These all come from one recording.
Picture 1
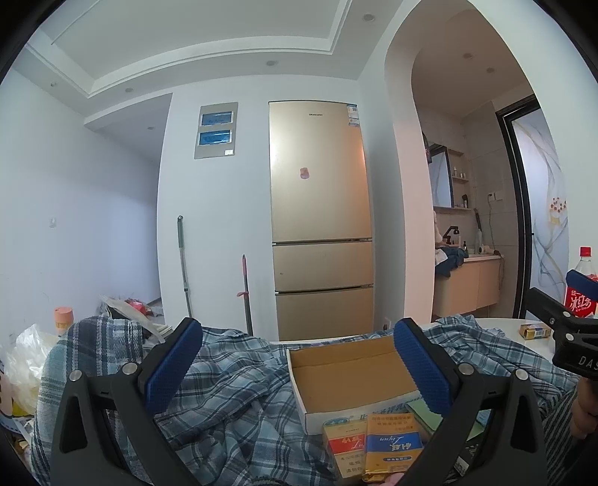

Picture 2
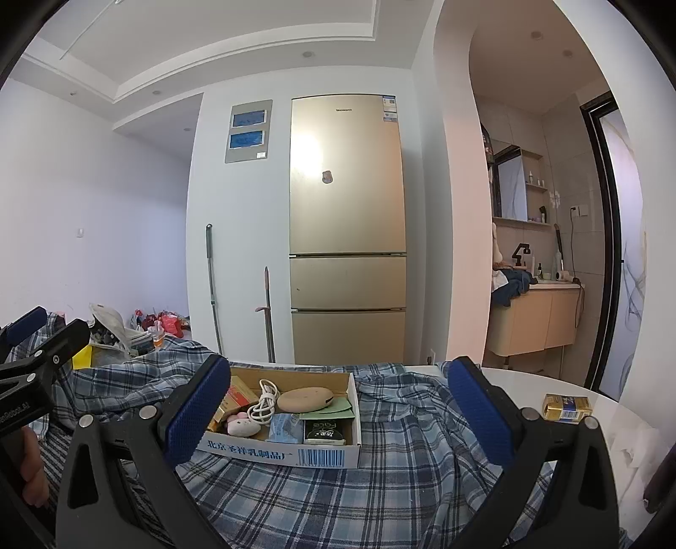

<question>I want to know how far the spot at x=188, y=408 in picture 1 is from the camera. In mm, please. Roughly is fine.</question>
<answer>Looks like 227 mm.</answer>
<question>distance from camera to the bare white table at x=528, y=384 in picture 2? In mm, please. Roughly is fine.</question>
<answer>Looks like 363 mm.</answer>
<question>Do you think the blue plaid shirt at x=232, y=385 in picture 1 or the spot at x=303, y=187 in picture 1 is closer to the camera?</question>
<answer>the blue plaid shirt at x=232, y=385 in picture 1</answer>
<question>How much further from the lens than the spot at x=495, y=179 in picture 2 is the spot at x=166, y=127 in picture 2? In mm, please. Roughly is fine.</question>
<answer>Estimated 430 mm.</answer>
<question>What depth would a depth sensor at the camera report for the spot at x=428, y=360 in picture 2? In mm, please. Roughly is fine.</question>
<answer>The spot at x=428, y=360 in picture 2 sits about 1507 mm away.</answer>
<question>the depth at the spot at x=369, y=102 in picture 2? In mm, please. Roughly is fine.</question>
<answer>Roughly 1049 mm from the viewpoint.</answer>
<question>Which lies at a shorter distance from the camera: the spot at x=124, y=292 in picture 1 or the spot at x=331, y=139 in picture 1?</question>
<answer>The spot at x=331, y=139 in picture 1, it seems.</answer>
